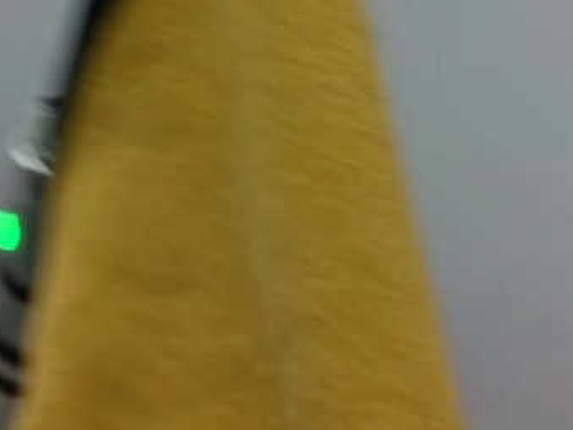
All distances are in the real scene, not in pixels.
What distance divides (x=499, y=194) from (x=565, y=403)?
168 millimetres

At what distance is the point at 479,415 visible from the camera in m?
0.78

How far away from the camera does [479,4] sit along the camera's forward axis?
31.06 inches

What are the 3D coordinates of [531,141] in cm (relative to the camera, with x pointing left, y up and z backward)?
(-19.1, 5.7, -79.4)

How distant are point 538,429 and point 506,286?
0.11 metres

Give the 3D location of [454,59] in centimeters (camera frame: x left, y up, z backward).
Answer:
(-13.0, 12.0, -78.1)

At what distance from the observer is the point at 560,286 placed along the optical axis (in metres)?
0.80

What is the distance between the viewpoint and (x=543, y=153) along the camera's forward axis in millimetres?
796

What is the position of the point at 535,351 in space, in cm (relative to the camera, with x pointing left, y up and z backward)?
(-19.0, -10.4, -79.3)

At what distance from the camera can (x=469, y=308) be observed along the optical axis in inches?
30.73

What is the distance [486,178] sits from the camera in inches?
30.88

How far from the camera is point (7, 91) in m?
0.71

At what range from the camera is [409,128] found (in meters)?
0.77

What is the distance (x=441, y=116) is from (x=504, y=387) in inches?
8.29

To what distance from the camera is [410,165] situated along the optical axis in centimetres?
77.1

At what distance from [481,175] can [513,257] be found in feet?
0.22
